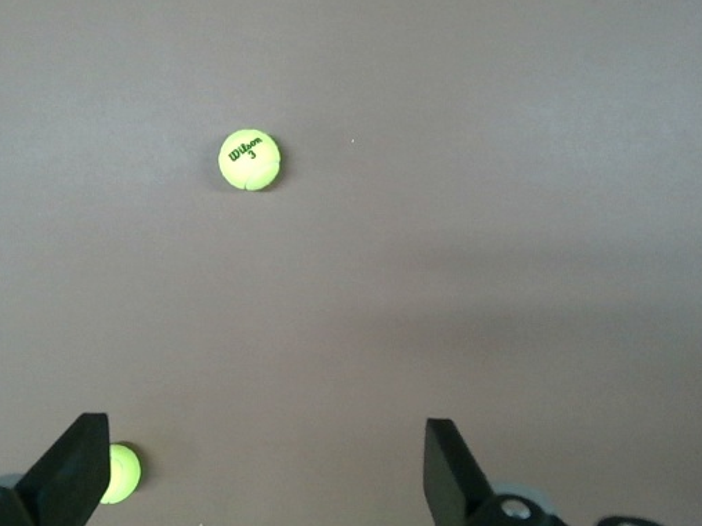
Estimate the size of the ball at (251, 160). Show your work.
Physical size ~ 6.7 cm
Opposite edges: (219, 160), (279, 160)
Size in the image = 279 - 219 = 60 px
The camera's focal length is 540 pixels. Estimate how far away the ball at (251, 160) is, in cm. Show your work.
Distance = focal length * physical size / size in the image = 540 * 6.7 / 60 = 60.3 cm
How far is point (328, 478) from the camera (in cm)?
68.4
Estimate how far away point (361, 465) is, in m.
0.681
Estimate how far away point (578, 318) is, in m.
0.658
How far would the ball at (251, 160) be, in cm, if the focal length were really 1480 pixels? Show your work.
Distance = focal length * physical size / size in the image = 1480 * 6.7 / 60 = 165.3 cm
